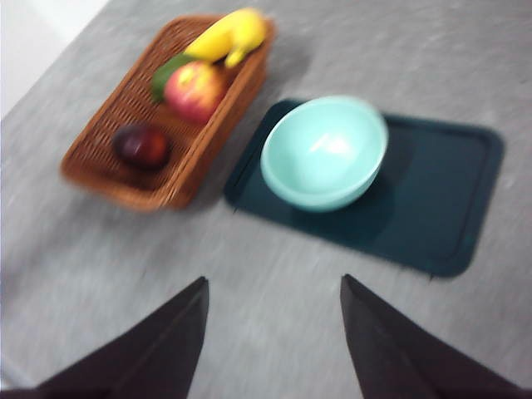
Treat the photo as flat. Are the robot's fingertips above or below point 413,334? above
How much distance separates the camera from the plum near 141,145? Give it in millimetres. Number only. 457
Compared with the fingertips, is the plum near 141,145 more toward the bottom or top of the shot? top
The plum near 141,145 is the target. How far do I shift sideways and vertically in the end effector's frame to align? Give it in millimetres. 159 left and 33 down
